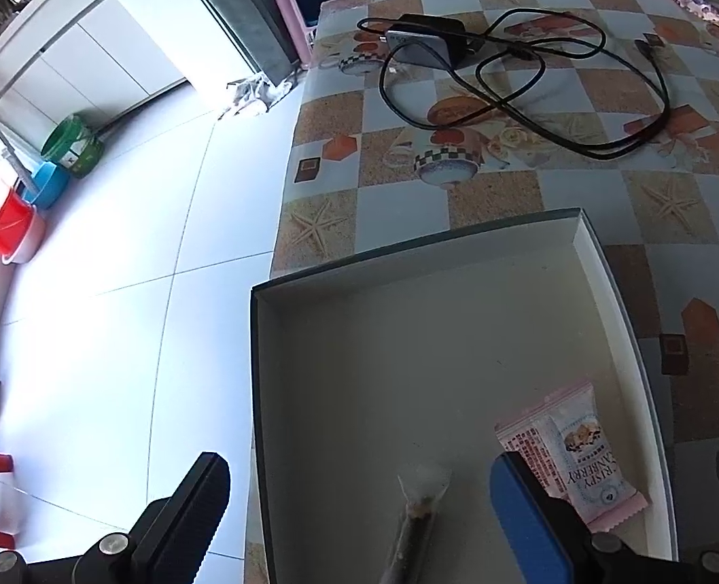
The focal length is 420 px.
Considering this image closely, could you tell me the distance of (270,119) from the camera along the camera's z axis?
137.0 centimetres

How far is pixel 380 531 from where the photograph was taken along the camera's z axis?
0.207 meters

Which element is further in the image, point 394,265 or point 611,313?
point 394,265

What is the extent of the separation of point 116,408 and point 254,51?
1.269 m

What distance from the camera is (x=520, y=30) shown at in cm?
35.8

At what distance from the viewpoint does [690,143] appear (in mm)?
251

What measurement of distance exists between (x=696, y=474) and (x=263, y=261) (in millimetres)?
1060

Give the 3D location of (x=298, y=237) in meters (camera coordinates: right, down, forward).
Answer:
(-0.046, -0.042, 0.318)

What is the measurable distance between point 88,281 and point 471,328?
1576mm

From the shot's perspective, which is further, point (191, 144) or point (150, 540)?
point (191, 144)

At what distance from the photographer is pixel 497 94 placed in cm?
32.5

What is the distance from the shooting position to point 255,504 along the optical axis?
240 millimetres

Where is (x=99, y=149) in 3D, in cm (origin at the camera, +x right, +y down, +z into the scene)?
(-132.1, -78.0, 177.1)

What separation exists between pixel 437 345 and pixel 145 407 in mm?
1062

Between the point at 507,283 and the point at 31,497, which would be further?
the point at 31,497

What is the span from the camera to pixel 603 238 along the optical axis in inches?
9.65

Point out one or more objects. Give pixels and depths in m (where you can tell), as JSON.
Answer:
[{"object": "shallow white box", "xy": [410, 321], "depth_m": 0.258}, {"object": "clear wrapper", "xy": [410, 546]}, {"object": "white tiled floor", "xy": [98, 294], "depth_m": 1.308}, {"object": "pink cranberry crisp packet", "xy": [573, 464], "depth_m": 0.176}]

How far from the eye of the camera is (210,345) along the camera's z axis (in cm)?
104.7
